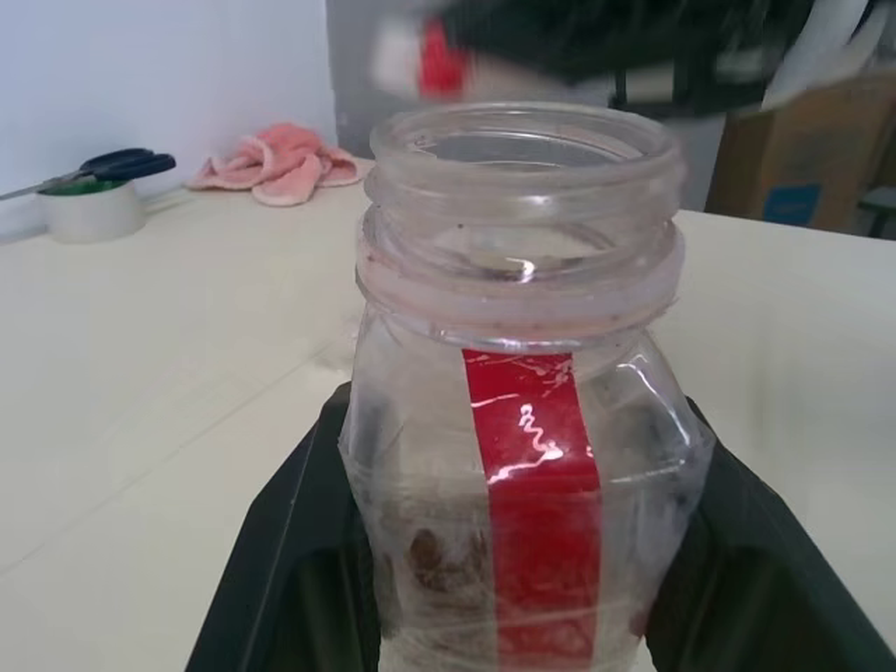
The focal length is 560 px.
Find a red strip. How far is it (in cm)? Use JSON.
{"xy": [539, 465], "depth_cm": 5.8}
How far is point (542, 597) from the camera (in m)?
0.06
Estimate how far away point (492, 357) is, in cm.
6.4
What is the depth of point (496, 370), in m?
0.06
